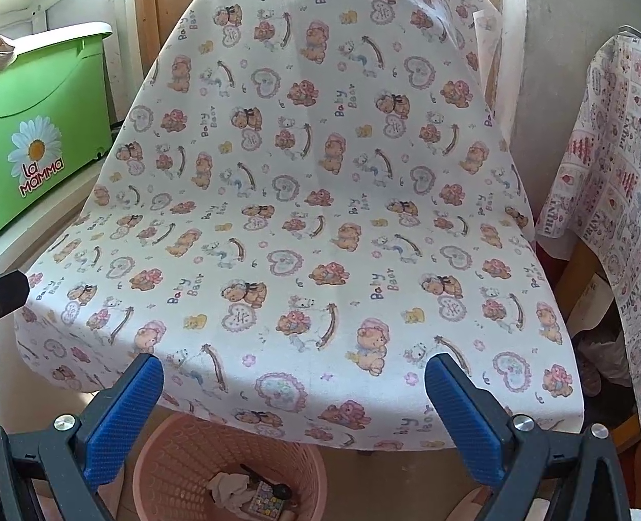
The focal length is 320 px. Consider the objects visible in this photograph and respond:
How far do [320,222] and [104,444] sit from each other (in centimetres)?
29.5

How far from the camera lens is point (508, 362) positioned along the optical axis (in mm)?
196

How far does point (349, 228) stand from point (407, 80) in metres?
0.175

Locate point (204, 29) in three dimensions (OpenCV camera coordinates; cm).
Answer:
(-12.9, -27.3, 27.7)

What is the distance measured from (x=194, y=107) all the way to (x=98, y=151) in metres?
0.306

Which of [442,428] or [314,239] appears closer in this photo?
[442,428]

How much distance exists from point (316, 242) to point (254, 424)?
17.6 centimetres

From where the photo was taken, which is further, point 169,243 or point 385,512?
point 385,512

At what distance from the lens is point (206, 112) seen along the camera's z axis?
33.8 centimetres

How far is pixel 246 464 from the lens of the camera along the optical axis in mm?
473

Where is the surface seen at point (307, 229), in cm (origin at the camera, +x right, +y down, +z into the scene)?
(-1.3, -3.2, 32.4)

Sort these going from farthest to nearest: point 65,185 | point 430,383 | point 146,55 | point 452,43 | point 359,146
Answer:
point 146,55
point 65,185
point 359,146
point 452,43
point 430,383

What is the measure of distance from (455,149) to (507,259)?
5.33 inches

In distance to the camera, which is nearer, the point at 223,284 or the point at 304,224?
the point at 223,284

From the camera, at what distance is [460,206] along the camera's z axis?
1.201 feet

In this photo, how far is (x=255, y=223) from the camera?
0.333 meters

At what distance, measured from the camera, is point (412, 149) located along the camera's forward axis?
0.340 meters

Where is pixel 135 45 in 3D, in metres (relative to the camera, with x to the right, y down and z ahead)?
(-0.344, -0.418, 0.417)

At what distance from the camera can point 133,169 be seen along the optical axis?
35.8 centimetres

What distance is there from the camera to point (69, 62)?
0.313 metres

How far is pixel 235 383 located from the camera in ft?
0.623

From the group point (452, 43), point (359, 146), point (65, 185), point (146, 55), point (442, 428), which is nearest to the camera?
point (442, 428)

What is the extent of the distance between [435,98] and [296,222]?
20.6 cm
